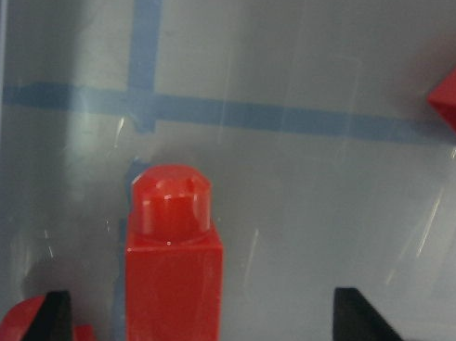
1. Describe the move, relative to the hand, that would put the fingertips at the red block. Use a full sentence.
The end effector reaches the red block with its fingertips after moving 1.0 centimeters left, 1.4 centimeters up and 2.5 centimeters back.
